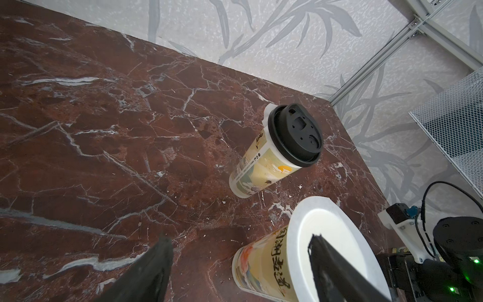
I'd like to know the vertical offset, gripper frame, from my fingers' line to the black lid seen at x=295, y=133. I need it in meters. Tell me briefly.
It's 0.010 metres up.
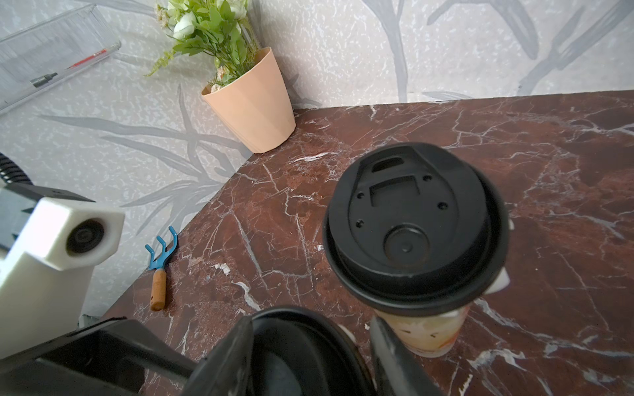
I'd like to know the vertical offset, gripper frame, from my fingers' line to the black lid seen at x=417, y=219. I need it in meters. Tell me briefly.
It's 0.035 metres up.
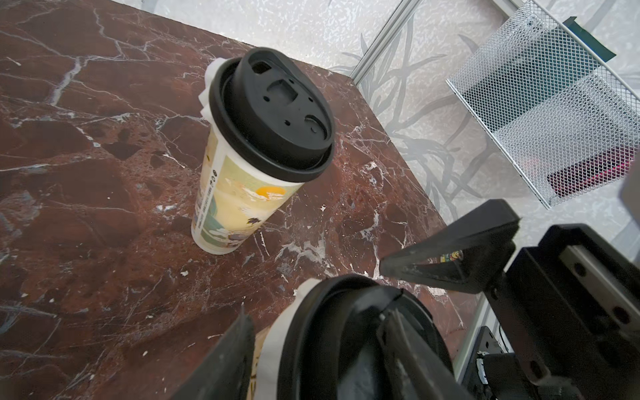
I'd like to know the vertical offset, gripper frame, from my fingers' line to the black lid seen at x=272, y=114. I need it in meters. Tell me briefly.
It's 0.071 metres up.
